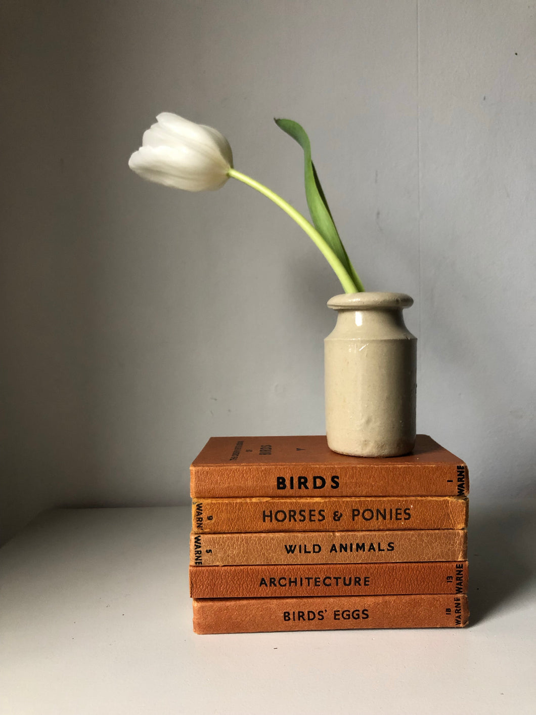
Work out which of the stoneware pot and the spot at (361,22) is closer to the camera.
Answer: Should be the stoneware pot.
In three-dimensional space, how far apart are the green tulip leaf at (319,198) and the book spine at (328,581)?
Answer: Around 0.217 meters.
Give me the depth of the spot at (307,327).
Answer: About 0.616 meters from the camera.
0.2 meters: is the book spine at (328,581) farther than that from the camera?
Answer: yes
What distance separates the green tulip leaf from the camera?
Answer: About 0.475 meters from the camera.
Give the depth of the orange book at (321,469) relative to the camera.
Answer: Looks like 0.426 meters.
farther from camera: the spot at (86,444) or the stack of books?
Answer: The spot at (86,444) is deeper.
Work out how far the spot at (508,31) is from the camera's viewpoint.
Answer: Maybe 0.600 meters.
